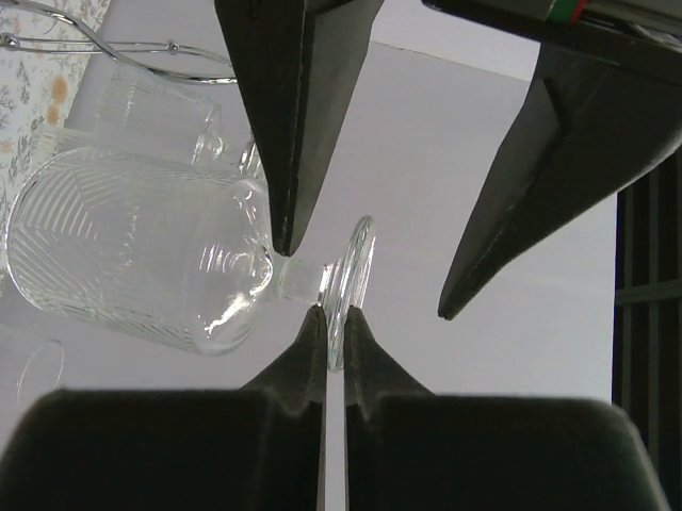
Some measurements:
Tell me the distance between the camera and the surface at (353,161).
Roughly 72.3 centimetres
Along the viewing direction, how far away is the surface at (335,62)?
Roughly 11.2 centimetres
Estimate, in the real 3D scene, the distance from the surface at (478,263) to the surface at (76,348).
Roughly 65.1 centimetres
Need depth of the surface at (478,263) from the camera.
Roughly 11.4 centimetres
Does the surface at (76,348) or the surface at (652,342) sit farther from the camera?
The surface at (652,342)
